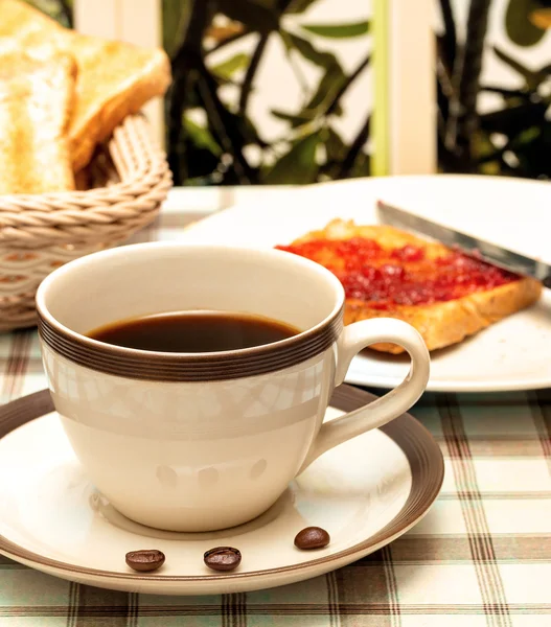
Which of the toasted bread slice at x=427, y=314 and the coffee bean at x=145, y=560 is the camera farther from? The toasted bread slice.
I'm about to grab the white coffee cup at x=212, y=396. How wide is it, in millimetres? ~112mm.
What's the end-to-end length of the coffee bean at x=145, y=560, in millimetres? ~11mm.
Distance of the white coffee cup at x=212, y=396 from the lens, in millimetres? ~390mm.
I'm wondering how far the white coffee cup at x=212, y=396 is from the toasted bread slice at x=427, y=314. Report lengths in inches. ~7.4in.
